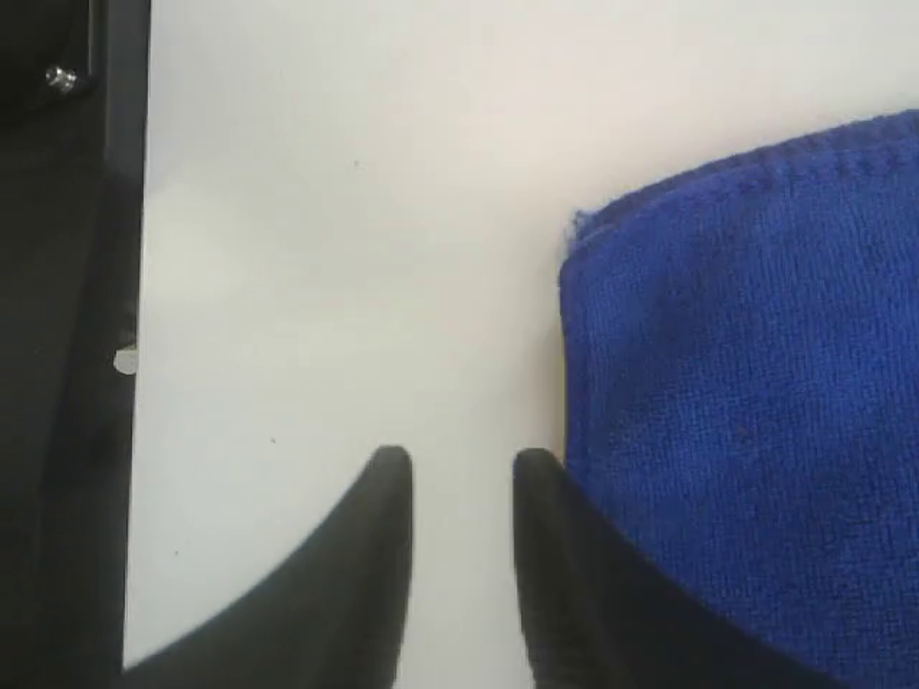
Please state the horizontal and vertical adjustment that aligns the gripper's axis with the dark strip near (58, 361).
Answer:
Go 0.141 m left and 0.030 m down.
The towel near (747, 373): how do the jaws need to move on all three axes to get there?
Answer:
0.058 m right, 0.011 m up and 0.031 m forward.
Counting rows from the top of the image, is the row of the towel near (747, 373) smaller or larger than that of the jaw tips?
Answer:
The row number is smaller for the towel near (747, 373).
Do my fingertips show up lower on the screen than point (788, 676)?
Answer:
No.
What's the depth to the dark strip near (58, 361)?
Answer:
It's 0.252 m away.
